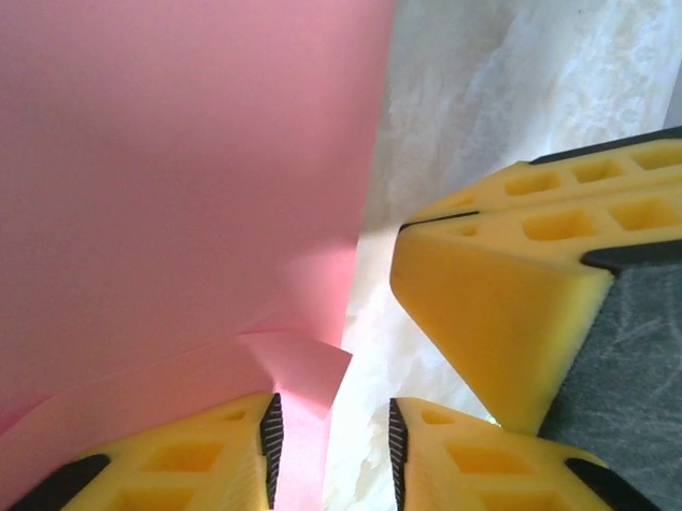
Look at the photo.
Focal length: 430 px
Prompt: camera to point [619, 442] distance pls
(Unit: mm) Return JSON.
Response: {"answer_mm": 64}

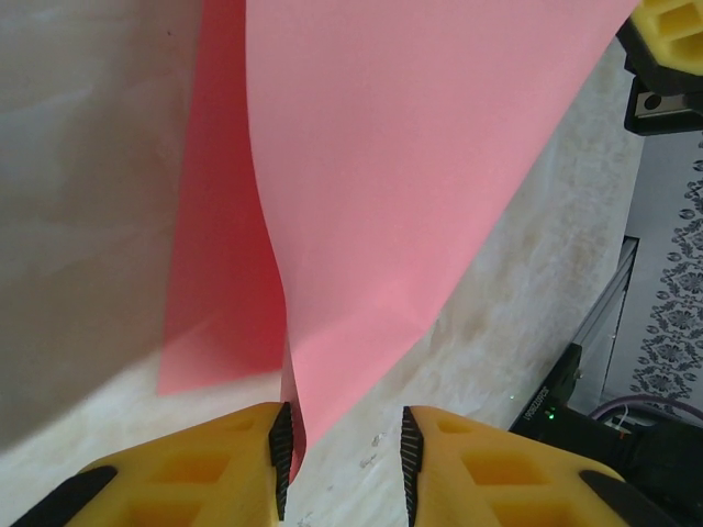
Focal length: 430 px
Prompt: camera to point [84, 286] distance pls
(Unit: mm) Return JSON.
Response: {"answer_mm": 88}

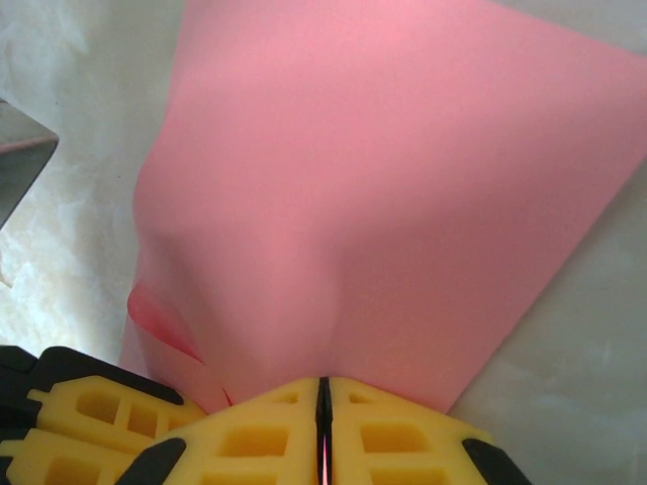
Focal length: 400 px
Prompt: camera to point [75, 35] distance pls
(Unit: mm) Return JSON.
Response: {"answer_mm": 124}

